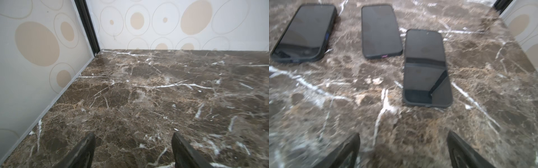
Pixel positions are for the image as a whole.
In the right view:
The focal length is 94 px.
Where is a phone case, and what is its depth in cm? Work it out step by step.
Position in the image: (380, 30)
Opposite edges: (361, 33), (398, 29)
Span in the image = sqrt((398 - 361)**2 + (33 - 29)**2) = 37 px
True span ~ 7.5 cm
Depth = focal length * true span / span in the image = 94 * 7.5 / 37 = 19.1 cm
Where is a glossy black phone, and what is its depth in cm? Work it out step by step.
Position in the image: (426, 65)
Opposite edges: (404, 67), (447, 69)
Span in the image = sqrt((447 - 404)**2 + (69 - 67)**2) = 43 px
True span ~ 7.1 cm
Depth = focal length * true span / span in the image = 94 * 7.1 / 43 = 15.5 cm
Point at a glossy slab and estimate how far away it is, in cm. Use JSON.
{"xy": [305, 31], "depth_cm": 18.1}
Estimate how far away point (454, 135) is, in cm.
8.2
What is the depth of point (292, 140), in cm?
10.9
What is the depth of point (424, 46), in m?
0.176
